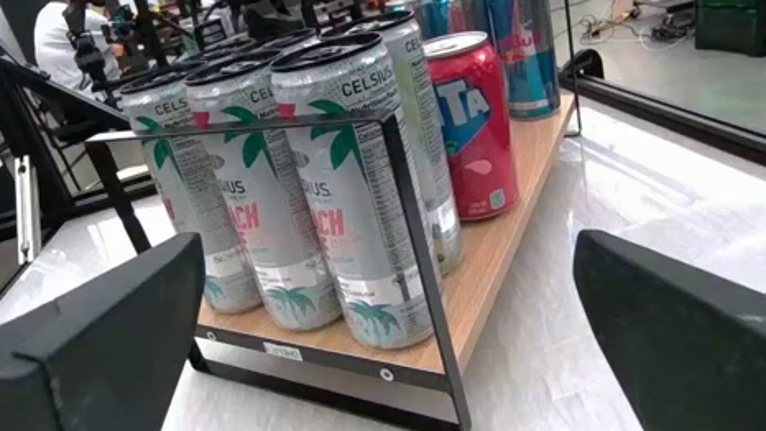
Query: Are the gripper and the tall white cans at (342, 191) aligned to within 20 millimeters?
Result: no
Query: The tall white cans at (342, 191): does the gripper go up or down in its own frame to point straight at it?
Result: Down.
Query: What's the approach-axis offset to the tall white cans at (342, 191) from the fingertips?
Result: Approx. 128 millimeters.
